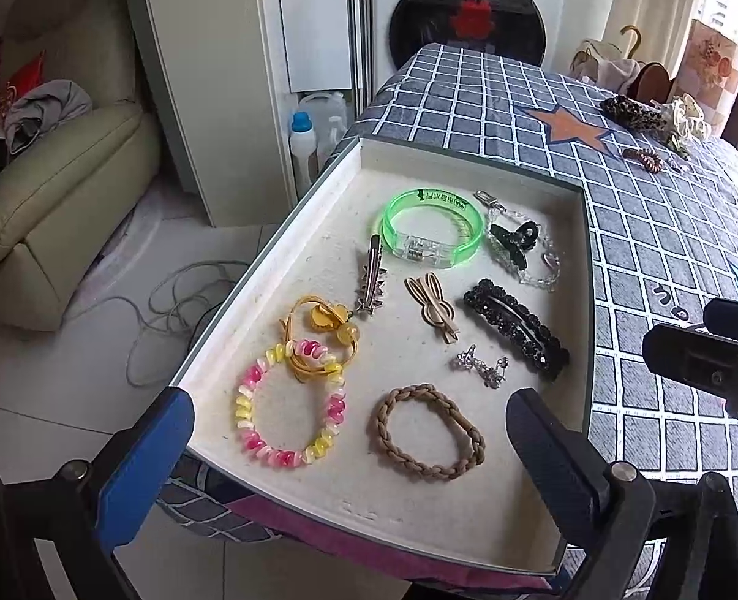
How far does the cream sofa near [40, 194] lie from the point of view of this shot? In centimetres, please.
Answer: Estimated at 51.1 cm.
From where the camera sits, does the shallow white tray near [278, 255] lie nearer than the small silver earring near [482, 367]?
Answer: No
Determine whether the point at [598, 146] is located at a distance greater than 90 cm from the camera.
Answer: No
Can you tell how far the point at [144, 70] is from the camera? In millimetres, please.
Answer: Estimated at 825 mm.
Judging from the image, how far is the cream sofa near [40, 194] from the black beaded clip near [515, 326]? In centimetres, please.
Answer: About 82.0 cm.
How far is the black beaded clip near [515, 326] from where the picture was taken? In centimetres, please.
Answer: 22.8 cm from the camera.
